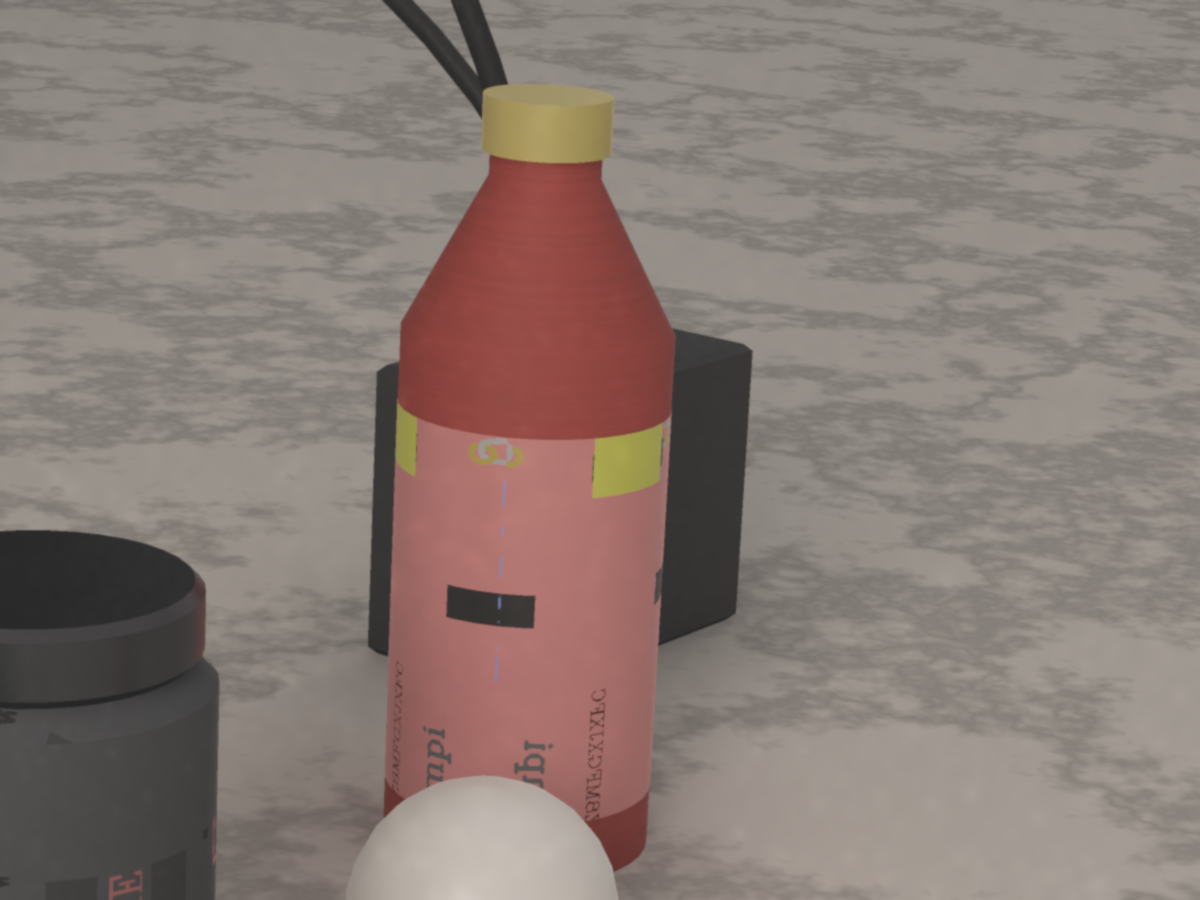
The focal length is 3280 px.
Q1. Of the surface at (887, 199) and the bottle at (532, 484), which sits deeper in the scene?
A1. Probably the surface at (887, 199).

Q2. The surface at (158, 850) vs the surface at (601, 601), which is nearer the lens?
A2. Looks like the surface at (158, 850).

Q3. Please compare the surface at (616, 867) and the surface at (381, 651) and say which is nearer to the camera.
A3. Pretty sure it's the surface at (616, 867).

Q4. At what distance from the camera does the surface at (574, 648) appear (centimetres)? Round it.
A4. Looks like 75 cm.

